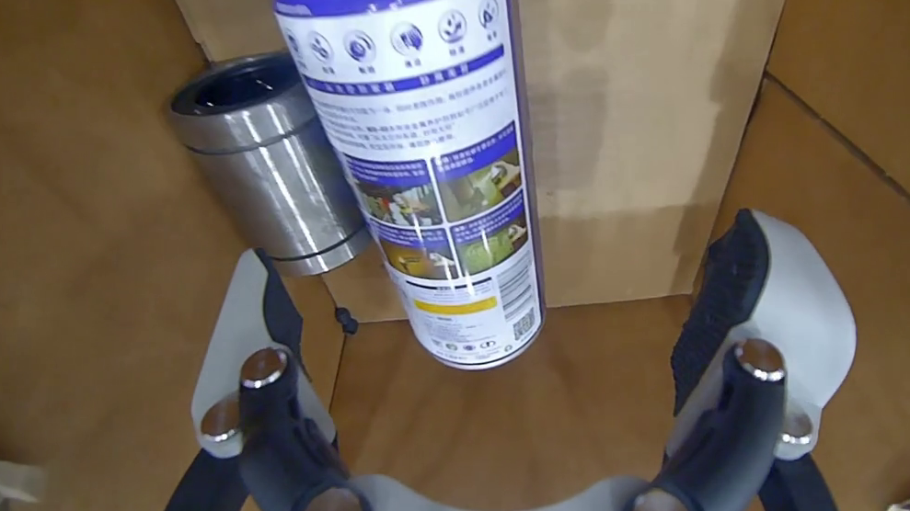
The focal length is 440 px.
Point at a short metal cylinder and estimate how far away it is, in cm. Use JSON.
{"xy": [266, 165], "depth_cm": 13.6}
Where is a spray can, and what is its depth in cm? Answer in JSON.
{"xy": [408, 123], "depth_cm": 10.8}
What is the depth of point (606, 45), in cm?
16.6
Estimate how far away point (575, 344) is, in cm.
25.8
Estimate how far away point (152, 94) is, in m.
0.13
